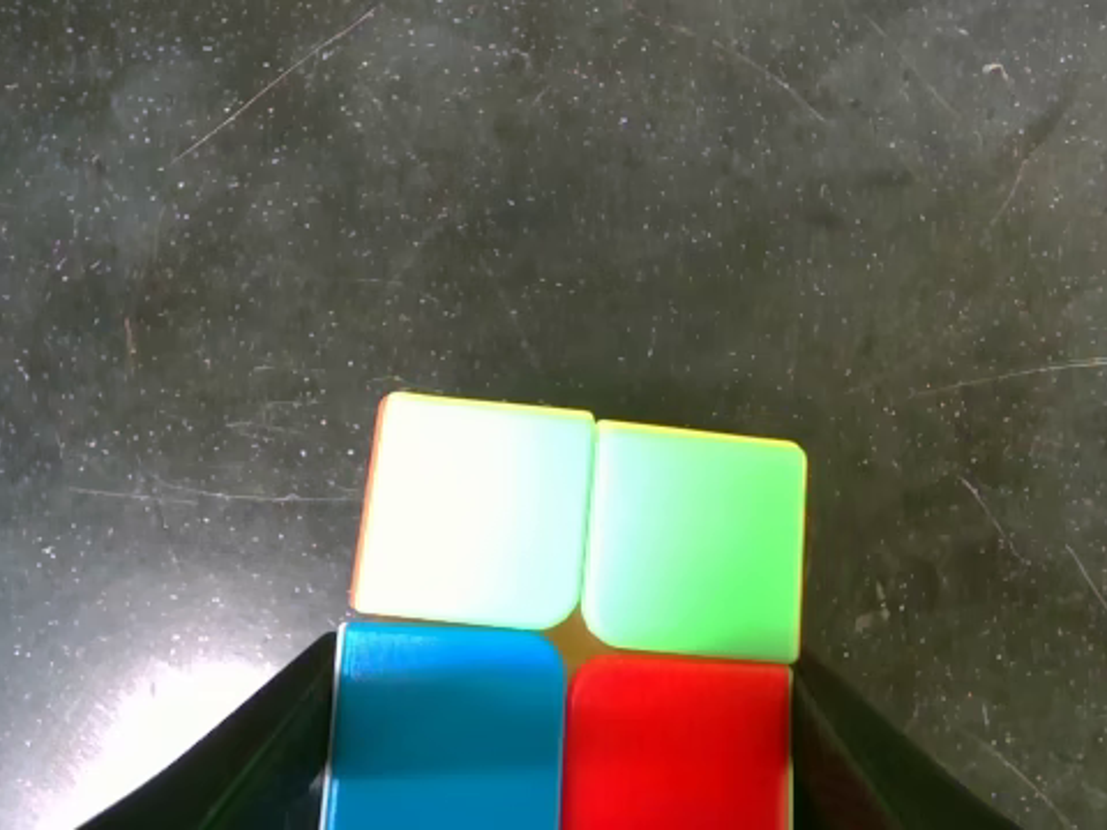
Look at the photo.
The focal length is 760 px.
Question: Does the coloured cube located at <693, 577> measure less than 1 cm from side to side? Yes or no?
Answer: No.

